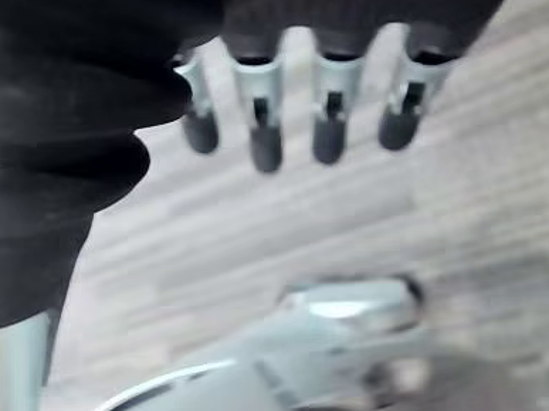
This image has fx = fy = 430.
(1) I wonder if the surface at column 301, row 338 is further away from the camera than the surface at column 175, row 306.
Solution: no
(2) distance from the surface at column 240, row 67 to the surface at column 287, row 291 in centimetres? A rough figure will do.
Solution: 48
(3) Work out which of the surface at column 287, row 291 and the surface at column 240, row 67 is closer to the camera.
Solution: surface at column 240, row 67
